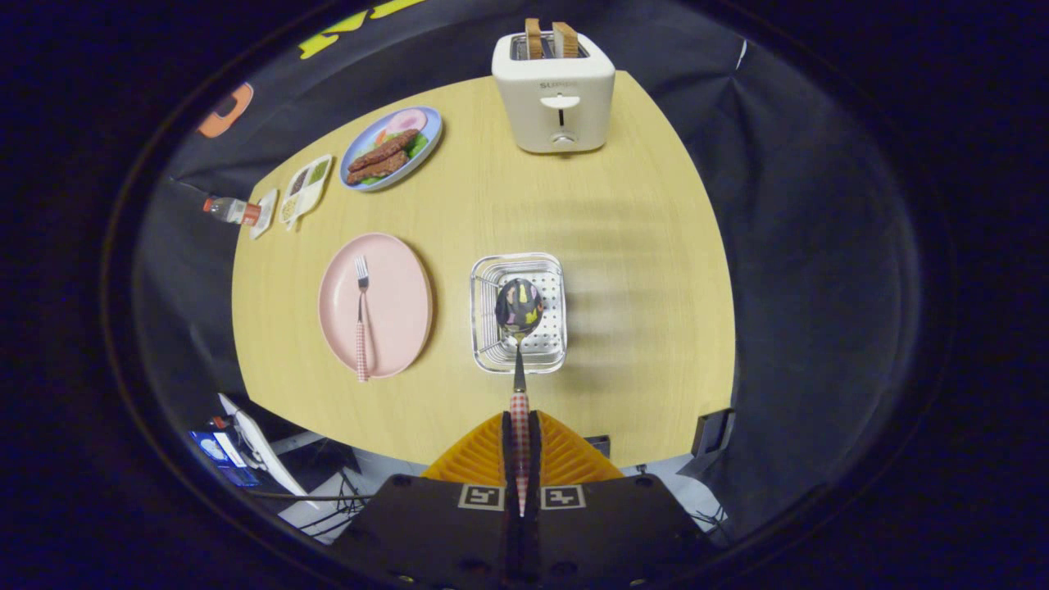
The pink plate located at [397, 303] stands 2.3 cm high.
